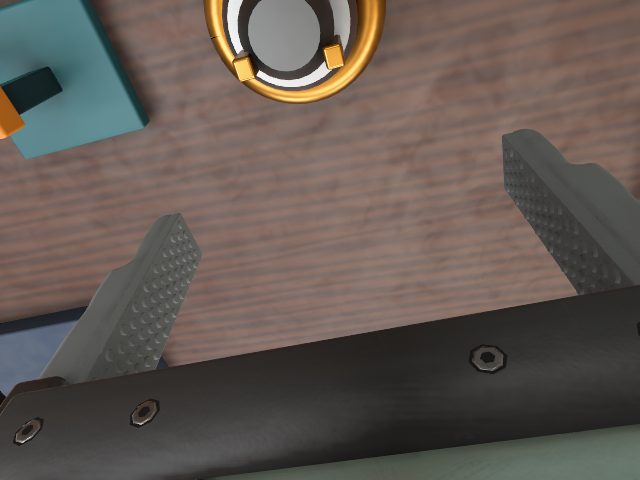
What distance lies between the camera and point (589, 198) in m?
0.098

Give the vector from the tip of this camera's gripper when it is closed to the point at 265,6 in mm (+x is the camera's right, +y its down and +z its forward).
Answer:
(-35, -112, 82)

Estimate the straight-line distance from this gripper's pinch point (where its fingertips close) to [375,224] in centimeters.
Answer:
33.6

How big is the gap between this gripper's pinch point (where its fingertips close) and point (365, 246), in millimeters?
352

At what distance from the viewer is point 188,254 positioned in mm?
154

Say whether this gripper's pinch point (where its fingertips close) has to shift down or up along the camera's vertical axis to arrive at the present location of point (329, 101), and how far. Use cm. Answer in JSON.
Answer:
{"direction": "up", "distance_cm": 11.6}

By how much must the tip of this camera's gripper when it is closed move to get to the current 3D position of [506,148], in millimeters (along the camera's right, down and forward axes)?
(52, -14, -17)

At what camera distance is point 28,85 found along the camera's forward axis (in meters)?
0.344

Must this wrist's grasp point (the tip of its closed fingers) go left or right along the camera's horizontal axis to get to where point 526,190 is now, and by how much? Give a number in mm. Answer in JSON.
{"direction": "right", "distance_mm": 52}

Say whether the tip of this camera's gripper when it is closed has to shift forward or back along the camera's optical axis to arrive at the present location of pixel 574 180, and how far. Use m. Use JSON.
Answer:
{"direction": "back", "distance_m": 0.047}

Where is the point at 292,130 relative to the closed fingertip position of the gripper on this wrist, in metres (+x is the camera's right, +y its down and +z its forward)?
(-0.033, -0.093, 0.272)

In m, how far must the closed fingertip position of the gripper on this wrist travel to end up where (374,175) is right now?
0.306

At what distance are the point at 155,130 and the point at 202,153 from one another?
0.160 ft

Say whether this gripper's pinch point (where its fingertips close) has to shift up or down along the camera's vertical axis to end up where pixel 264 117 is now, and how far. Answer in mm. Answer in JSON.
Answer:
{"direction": "up", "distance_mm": 104}

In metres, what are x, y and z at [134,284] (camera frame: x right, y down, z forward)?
(-0.053, 0.013, 0.123)

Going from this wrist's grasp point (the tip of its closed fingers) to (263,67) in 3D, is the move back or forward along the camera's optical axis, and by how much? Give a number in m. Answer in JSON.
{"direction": "forward", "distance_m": 0.104}

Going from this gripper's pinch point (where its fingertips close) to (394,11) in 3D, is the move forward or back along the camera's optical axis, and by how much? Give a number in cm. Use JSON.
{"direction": "forward", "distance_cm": 21.2}

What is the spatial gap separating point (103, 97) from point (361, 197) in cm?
26.2

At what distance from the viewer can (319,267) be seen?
519mm

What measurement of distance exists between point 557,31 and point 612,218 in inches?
14.12
